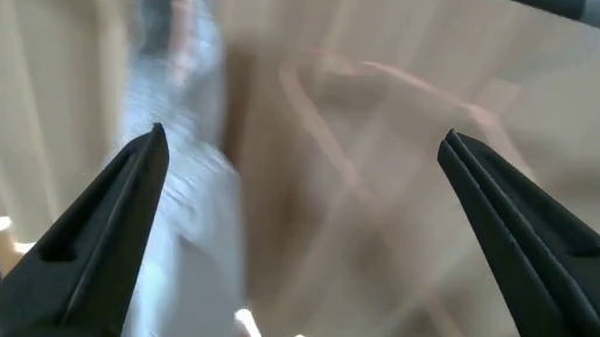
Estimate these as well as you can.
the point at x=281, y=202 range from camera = 25.7 inches
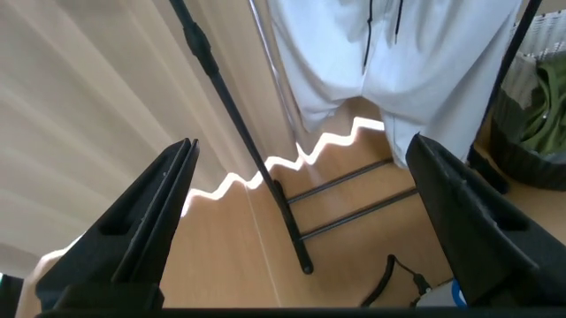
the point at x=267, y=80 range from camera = 33.8 inches
